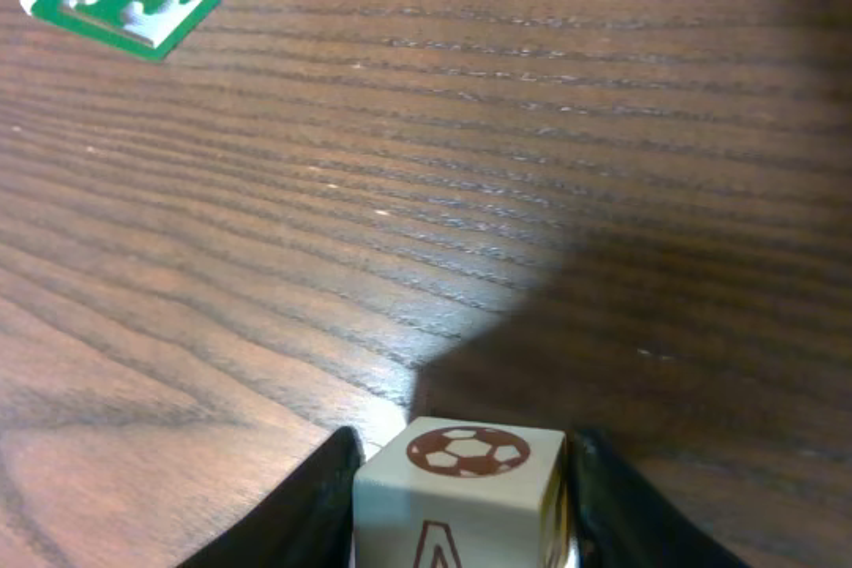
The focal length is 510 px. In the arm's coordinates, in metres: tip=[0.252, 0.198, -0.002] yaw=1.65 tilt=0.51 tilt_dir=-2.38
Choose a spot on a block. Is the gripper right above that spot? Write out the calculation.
Block: pixel (458, 489)
Spot straight below the gripper: (454, 469)
Gap right in the picture ~ 0.006 m
Gap up in the picture ~ 0.005 m (measured parallel to the ground, though from here the point appears below the landing spot)
Picture right, in the arm's axes = (cos(yaw), sin(yaw)) = (cos(1.65), sin(1.65)) = (-0.079, 0.997)
Picture up, in the arm's axes = (-sin(yaw), cos(yaw)) = (-0.997, -0.079)
Move = gap right * picture right + gap up * picture up = 0.006 * (-0.079, 0.997) + 0.005 * (-0.997, -0.079) = (-0.005, 0.006) m
Goal = tip + move = (0.252, 0.198) + (-0.005, 0.006) = (0.247, 0.204) m
Distance to move = sqrt((-0.005)**2 + 0.006**2) = 0.008 m
Lined up (within 0.02 m)? 0.008 < 0.02, so yes
